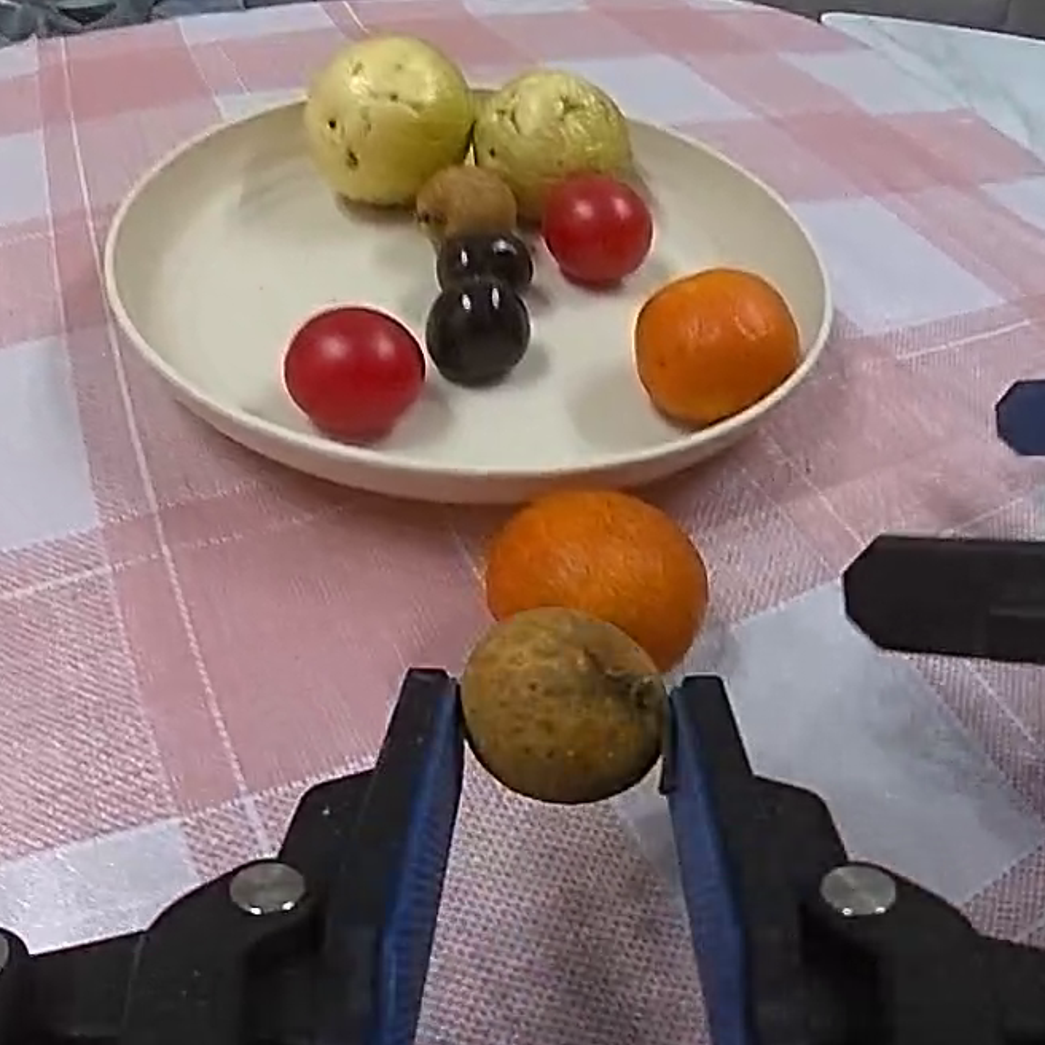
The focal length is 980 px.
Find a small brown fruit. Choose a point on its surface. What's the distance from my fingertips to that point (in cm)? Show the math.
Where the fingertips would meet: at (563, 702), depth: about 13.1 cm
Small brown fruit: at (567, 703), depth: about 11.2 cm
Forward = object depth - fingertip depth = 11.2 - 13.1 = -1.9 cm
Right of the fingertips: about 0.1 cm
Down from the fingertips: about -0.5 cm
Total distance = sqrt(forward^2 + right^2 + down^2) = sqrt((-1.9)^2 + 0.1^2 + (-0.5)^2) = 2.0 cm
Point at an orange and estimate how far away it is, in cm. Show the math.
Position in the image: (610, 559)
Edge pixels: (495, 536), (707, 602)
Span in pixels = sqrt((707 - 495)^2 + (602 - 536)^2) = 222 px
Actual span: about 4.0 cm
Distance = focal length * actual span / span in pixels = 980 * 4.0 / 222 = 17.7 cm
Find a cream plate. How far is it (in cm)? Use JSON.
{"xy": [231, 242], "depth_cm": 27.8}
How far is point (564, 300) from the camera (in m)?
0.280
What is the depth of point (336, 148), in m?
0.276
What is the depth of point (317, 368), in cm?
21.0
